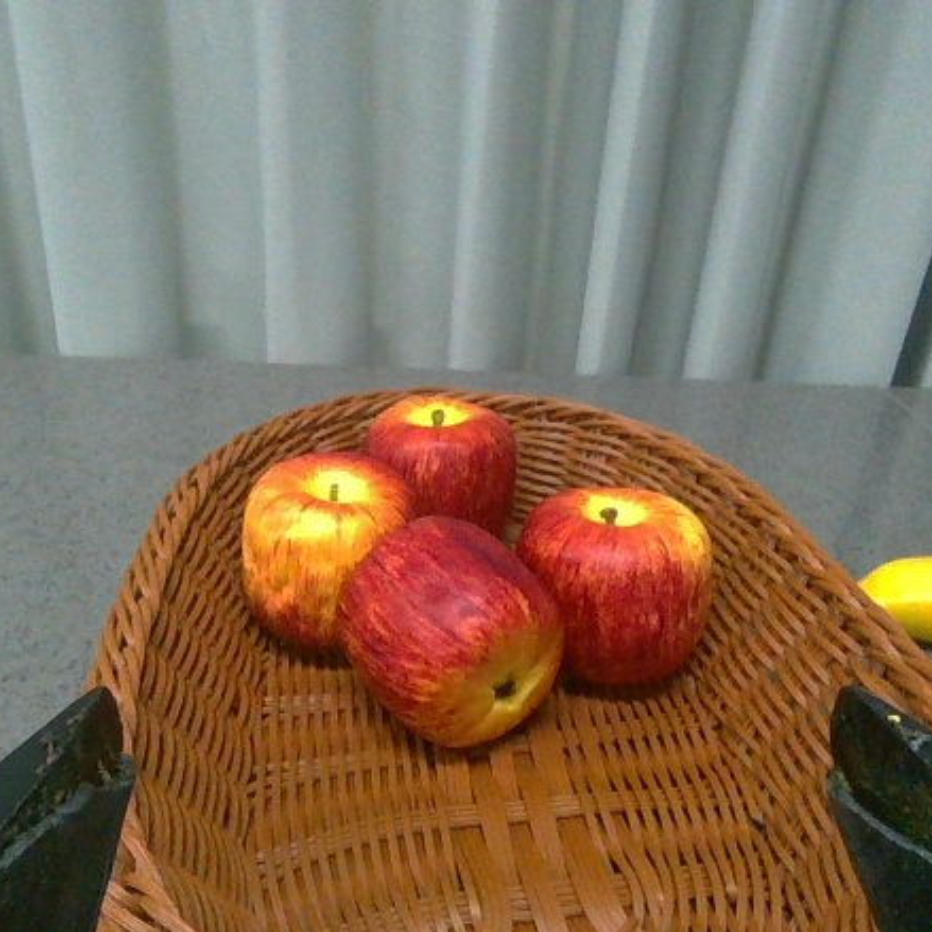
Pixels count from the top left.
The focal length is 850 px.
lateral correction for the wicker basket seen at (194, 703): 7.0 cm left
the wicker basket seen at (194, 703) vertical displacement from end effector boresight, wrist camera: 11.5 cm down
the wicker basket seen at (194, 703) offset from the gripper tips along pointing direction: 12.6 cm
